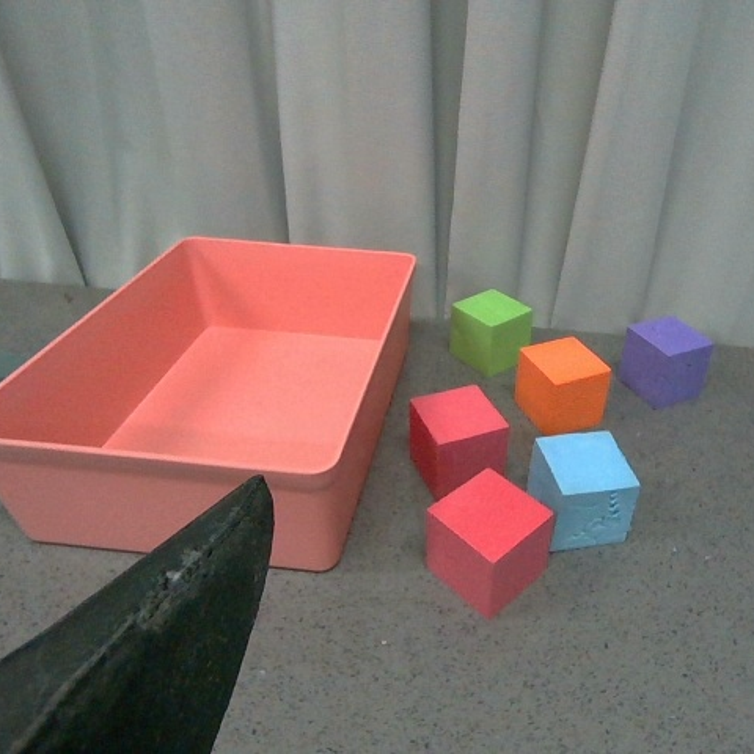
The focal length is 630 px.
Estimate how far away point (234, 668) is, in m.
0.089
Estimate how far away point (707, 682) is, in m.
0.376
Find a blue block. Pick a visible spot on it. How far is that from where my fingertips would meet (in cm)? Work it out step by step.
Where the fingertips would meet: pixel (526, 518), depth ≈ 10.2 cm
Blue block: pixel (583, 478), depth ≈ 43.3 cm
Ahead = object depth - fingertip depth = 43.3 - 10.2 = 33.1 cm
Right of the fingertips ≈ 6.8 cm
Down from the fingertips ≈ 4.2 cm
Distance = √(ahead² + right² + down²) = √(33.1² + 6.8² + 4.2²) = 34.1 cm
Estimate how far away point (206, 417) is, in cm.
55.9
